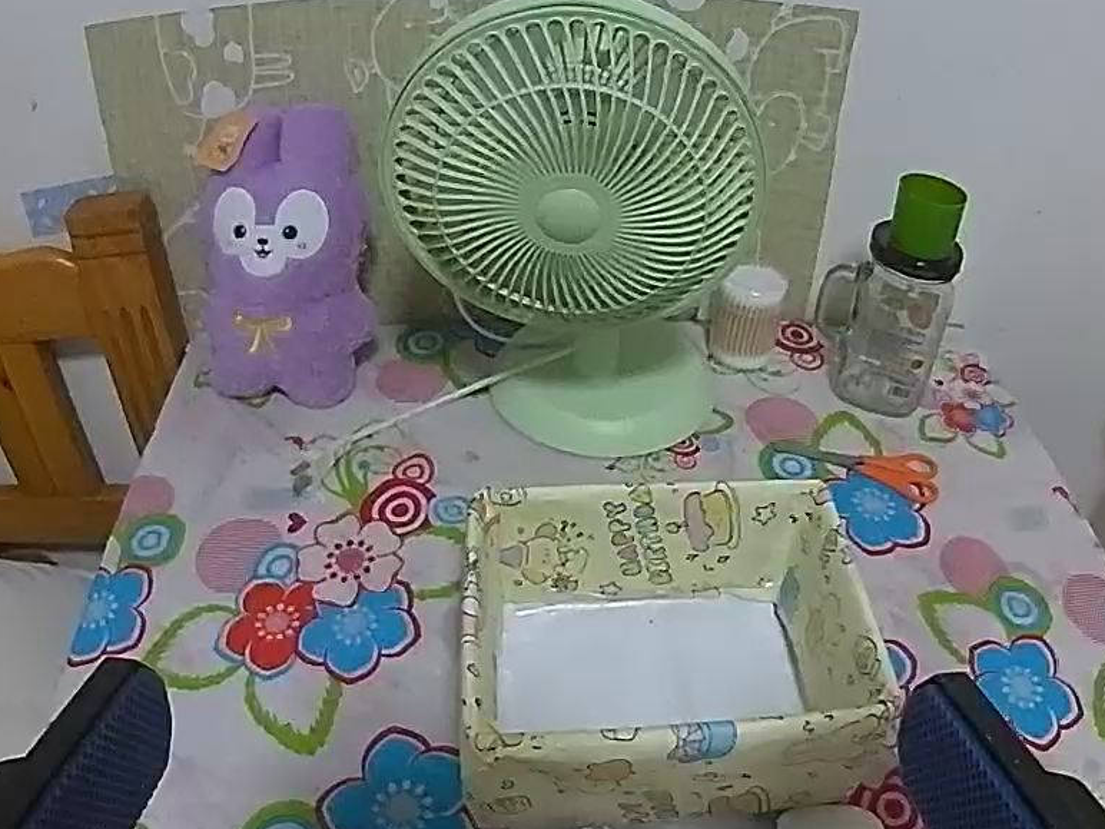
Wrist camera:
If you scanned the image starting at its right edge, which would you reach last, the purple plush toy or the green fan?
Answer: the purple plush toy
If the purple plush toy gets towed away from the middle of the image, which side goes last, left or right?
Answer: right
